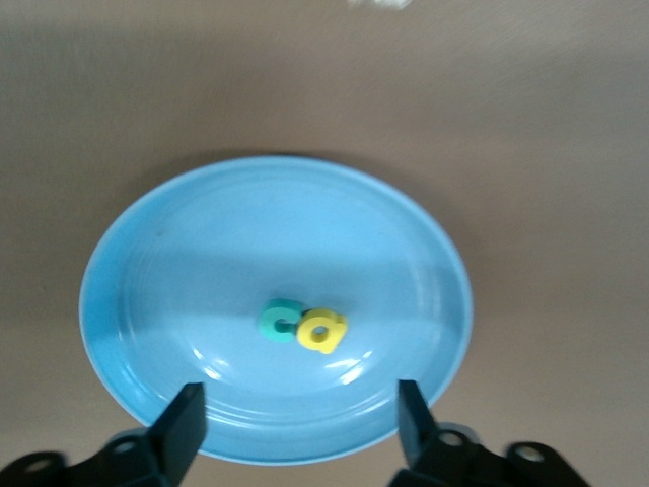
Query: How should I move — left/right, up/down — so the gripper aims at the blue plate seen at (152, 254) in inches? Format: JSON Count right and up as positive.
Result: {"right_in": -3.0, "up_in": 2.2}
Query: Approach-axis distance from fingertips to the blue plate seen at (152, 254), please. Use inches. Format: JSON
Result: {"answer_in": 1.3}
